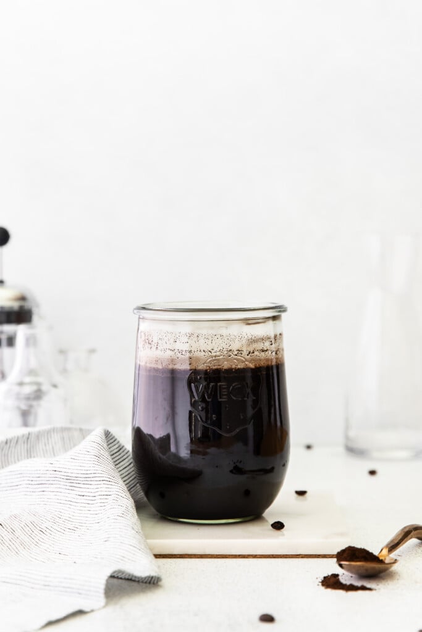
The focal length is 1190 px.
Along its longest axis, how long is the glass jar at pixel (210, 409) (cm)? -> 15.0
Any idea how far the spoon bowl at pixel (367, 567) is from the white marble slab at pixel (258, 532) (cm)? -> 9.5
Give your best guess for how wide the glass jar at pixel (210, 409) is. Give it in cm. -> 10.4
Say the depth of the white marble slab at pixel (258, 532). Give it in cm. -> 81.6
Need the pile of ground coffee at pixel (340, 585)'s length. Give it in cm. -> 3.3
